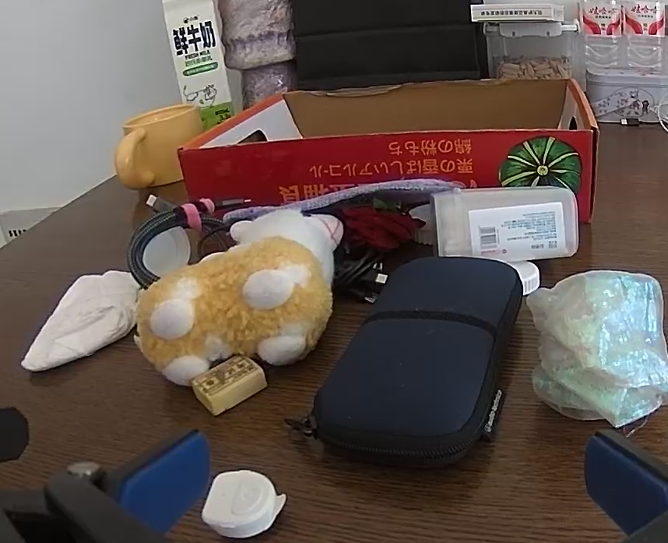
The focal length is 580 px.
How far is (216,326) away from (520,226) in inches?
6.94

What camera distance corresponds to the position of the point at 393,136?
0.408 metres

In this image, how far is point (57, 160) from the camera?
120.0 cm

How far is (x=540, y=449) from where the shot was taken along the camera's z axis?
216mm

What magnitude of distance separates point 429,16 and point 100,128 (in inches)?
28.93

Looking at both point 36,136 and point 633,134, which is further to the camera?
point 36,136

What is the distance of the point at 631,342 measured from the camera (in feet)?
0.644

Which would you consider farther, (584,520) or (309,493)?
(309,493)

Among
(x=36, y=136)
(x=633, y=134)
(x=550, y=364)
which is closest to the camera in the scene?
(x=550, y=364)

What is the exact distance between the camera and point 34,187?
1.266 m

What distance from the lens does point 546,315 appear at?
219mm

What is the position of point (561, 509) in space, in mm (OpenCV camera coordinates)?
(82, 87, 187)

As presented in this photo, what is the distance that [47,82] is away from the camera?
3.644 ft

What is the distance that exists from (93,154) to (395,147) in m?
0.946

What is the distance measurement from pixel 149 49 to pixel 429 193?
2.799 ft

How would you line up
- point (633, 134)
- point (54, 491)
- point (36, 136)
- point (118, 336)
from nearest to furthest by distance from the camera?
point (54, 491) → point (118, 336) → point (633, 134) → point (36, 136)

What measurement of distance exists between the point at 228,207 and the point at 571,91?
1.137ft

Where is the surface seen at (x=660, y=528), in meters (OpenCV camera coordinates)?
(0.044, 0.035, 0.064)

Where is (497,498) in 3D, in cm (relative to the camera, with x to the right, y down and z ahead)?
(6.0, 8.5, 19.9)

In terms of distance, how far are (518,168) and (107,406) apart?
0.307 meters

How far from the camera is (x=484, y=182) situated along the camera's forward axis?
404 millimetres

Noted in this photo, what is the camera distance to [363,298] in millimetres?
347

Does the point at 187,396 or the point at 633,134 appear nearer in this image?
the point at 187,396
